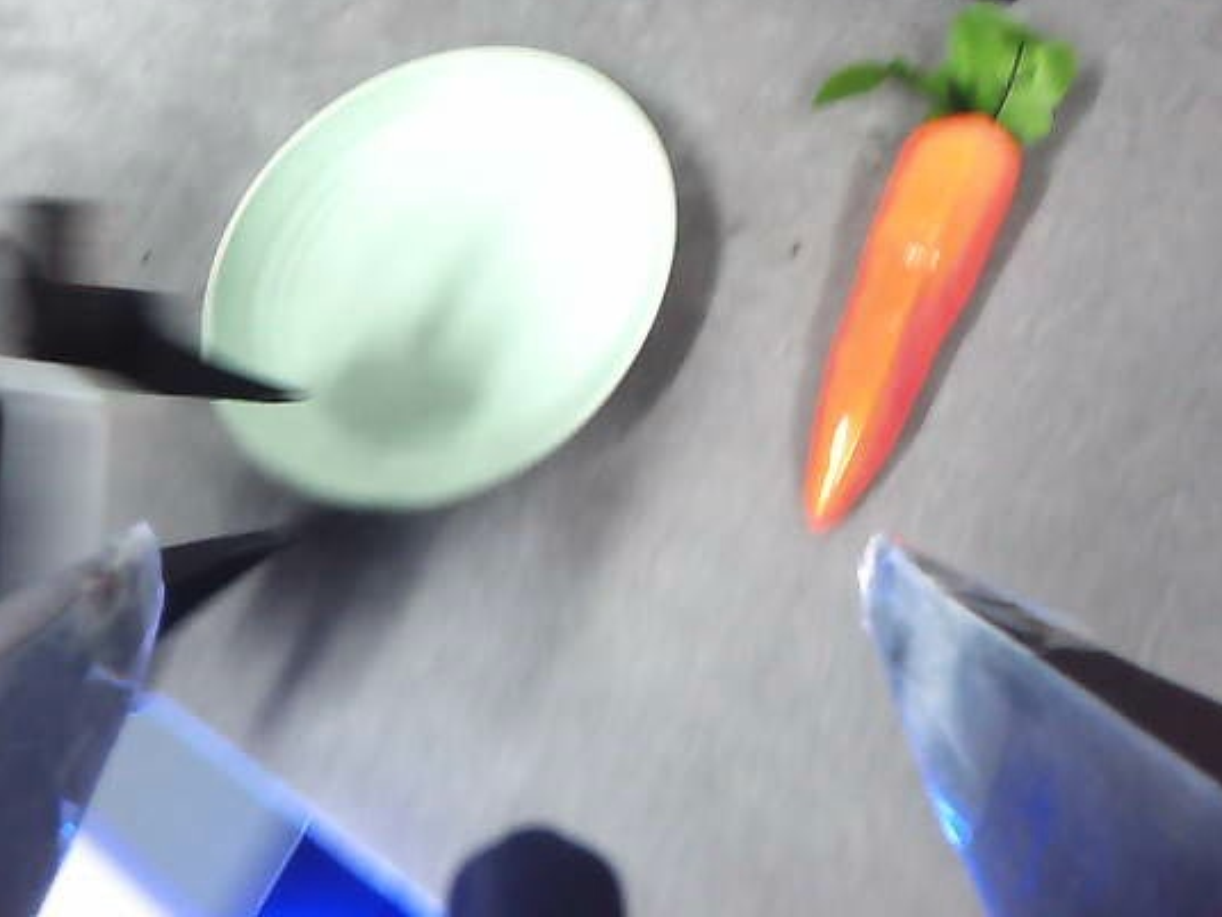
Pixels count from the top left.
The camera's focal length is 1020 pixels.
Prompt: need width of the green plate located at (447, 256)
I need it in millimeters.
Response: 202 mm

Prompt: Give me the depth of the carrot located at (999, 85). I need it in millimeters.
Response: 349 mm

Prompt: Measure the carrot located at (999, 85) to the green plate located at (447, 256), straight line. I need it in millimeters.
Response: 214 mm

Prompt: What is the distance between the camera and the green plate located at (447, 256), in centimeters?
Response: 42.9 cm

